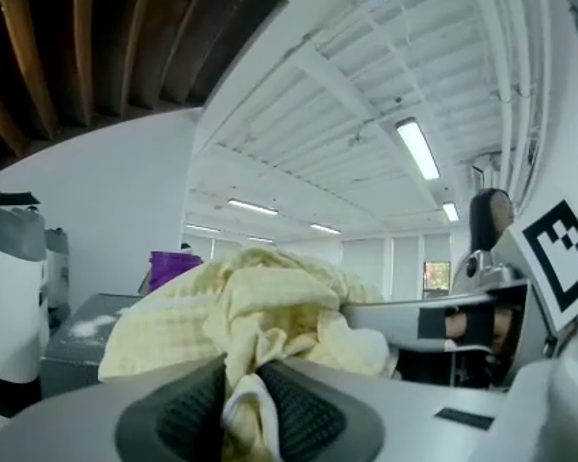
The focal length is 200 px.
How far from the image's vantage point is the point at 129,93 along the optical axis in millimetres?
1133

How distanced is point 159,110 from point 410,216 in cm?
492.1

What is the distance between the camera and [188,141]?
1.662m

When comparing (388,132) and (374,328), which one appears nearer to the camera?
(374,328)

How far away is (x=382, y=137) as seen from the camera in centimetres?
202.1

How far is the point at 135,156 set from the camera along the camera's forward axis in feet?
4.281

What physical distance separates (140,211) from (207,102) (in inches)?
45.41

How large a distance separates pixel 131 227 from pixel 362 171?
9.991 feet

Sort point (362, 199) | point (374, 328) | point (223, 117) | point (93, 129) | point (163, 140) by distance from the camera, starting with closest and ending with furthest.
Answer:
point (374, 328)
point (93, 129)
point (163, 140)
point (223, 117)
point (362, 199)

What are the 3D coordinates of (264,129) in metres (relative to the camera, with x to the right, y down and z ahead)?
(-0.247, -1.184, 2.293)

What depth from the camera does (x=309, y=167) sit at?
313.2 centimetres

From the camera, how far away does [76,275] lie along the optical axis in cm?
93.2

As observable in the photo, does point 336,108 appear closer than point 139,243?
No

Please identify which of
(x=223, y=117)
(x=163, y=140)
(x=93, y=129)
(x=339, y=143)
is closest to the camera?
(x=93, y=129)

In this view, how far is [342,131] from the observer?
2.263 metres

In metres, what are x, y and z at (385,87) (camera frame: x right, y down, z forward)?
(0.894, -1.262, 1.644)

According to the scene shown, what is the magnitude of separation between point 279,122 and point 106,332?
7.848 feet

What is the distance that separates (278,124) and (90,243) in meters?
2.151

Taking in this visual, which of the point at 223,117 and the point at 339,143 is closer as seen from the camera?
the point at 223,117

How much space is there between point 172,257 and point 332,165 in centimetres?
286.6

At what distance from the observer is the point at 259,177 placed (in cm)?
322.5

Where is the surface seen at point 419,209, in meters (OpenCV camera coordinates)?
(2.735, -0.475, 4.159)

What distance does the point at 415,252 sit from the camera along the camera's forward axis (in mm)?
5413
